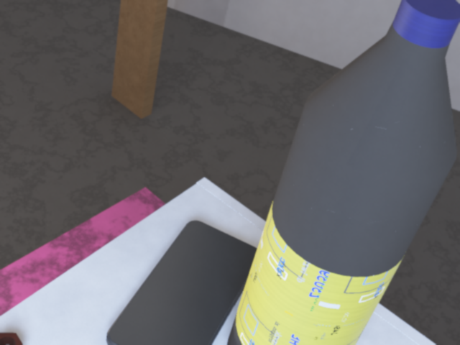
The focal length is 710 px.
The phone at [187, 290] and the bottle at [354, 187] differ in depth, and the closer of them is the bottle.
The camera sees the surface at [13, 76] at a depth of 273 centimeters.
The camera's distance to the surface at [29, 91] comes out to 269 centimeters.
